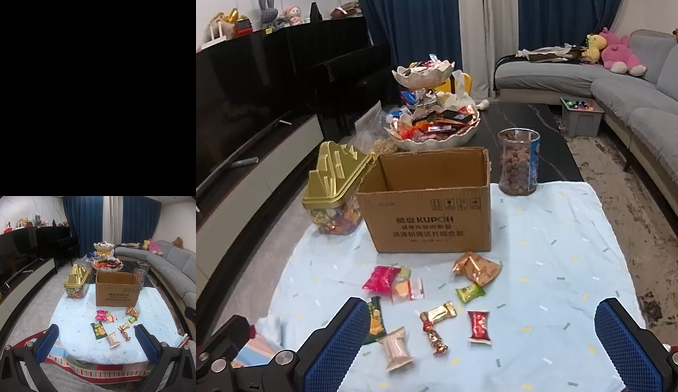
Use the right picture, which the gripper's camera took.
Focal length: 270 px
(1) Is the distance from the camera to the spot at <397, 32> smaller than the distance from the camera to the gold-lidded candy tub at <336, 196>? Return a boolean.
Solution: false
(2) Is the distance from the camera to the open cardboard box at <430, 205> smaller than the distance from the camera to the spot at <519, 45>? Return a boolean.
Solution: true
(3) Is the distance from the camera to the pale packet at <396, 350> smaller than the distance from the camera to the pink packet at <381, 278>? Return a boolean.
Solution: true
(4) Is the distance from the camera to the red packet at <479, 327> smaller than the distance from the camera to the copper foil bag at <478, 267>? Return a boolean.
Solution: true
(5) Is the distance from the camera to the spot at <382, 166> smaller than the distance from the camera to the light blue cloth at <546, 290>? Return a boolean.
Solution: false
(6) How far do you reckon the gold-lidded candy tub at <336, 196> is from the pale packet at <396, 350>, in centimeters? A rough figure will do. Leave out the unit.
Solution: 36
